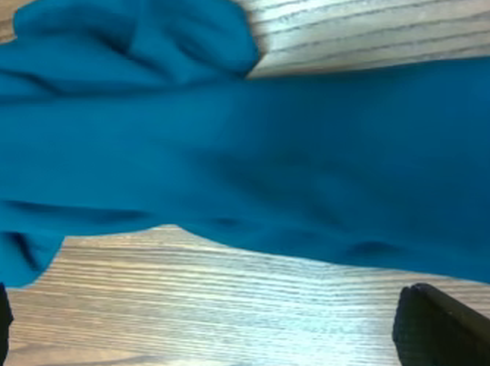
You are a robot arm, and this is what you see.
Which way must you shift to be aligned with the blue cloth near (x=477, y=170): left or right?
right

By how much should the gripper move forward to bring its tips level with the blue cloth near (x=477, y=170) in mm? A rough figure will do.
Estimated 160 millimetres.

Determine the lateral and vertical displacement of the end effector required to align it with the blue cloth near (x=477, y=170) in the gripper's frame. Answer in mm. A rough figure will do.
Move 153 millimetres right and 57 millimetres down.

